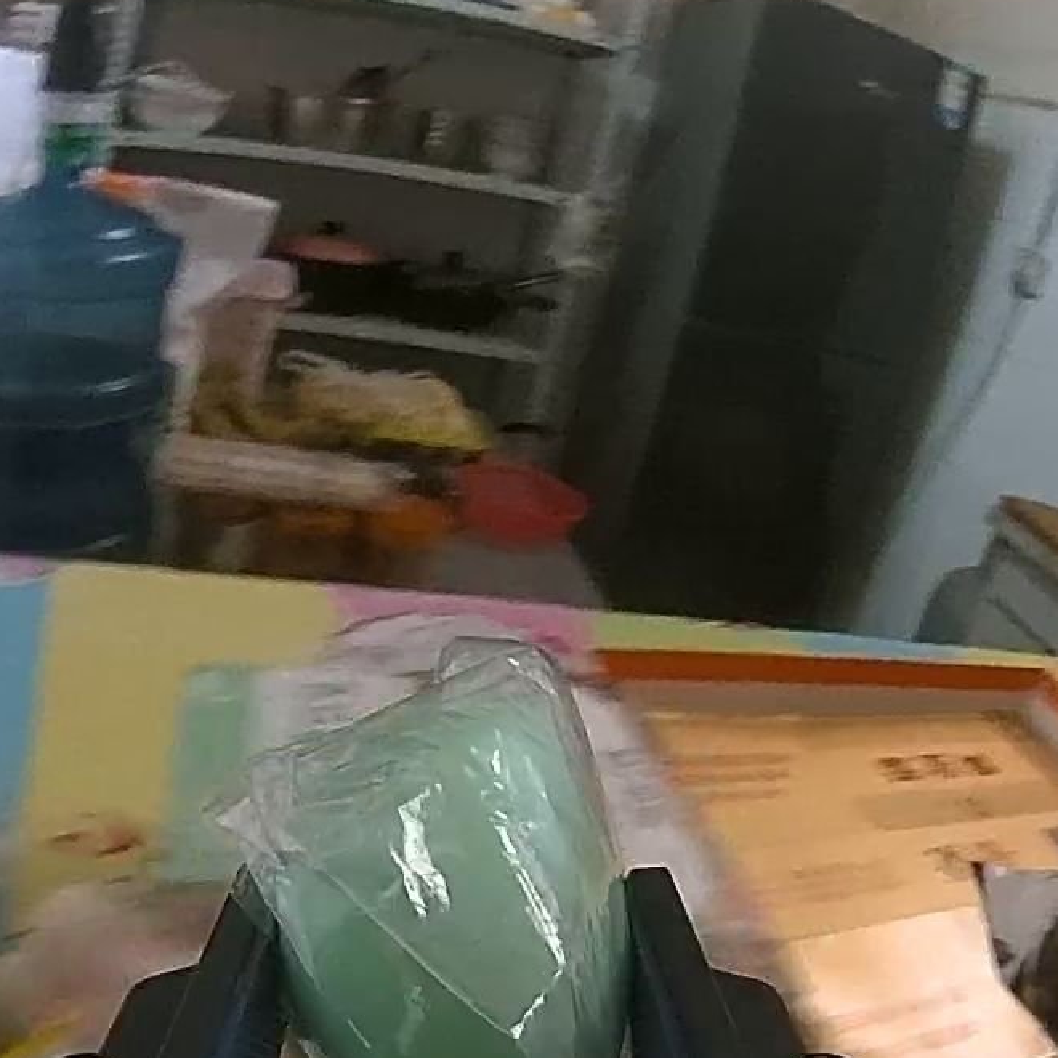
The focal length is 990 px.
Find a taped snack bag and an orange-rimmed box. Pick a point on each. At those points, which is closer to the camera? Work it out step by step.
Taped snack bag: pixel (432, 845), depth ≈ 9.6 cm
Orange-rimmed box: pixel (850, 787), depth ≈ 40.2 cm
Compare the depths: 9.6 < 40.2
Closer to the camera: taped snack bag
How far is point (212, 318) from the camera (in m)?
1.338
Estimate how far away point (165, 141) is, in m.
1.701
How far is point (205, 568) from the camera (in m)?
1.054
